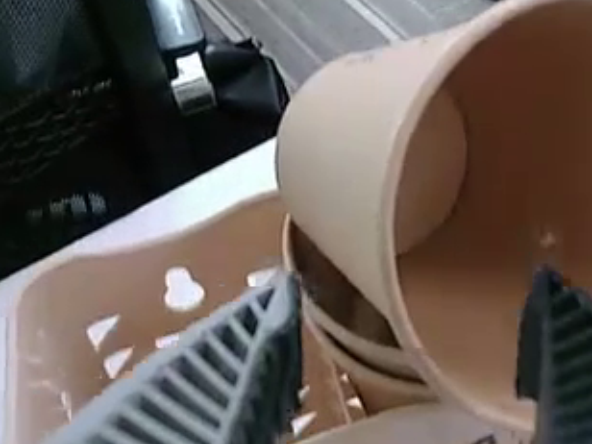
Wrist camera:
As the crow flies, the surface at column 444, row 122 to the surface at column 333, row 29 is one thousand four hundred forty-six millimetres.
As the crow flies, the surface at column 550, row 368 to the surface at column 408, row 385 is eighty-seven millimetres.
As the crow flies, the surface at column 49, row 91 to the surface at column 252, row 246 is four hundred thirty-five millimetres.
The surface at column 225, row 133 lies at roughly seven hundred eleven millimetres from the camera.
